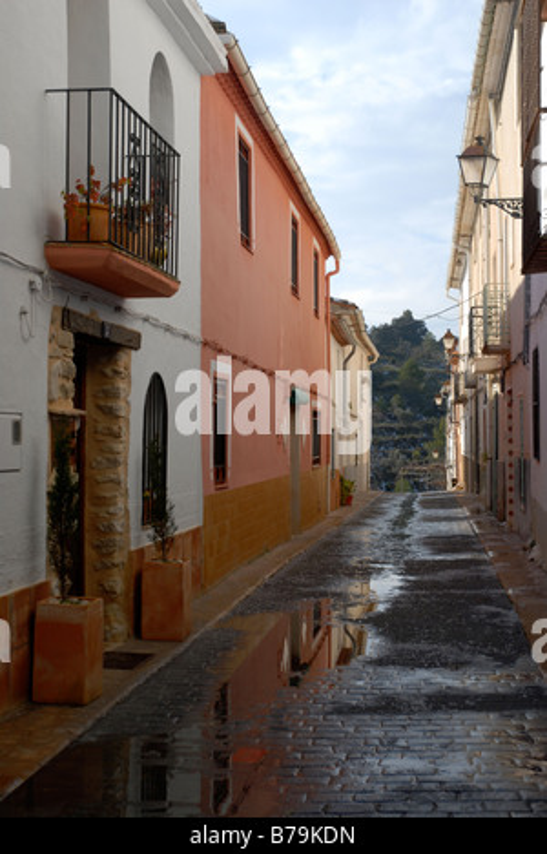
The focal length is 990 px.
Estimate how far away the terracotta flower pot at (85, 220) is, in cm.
707.8
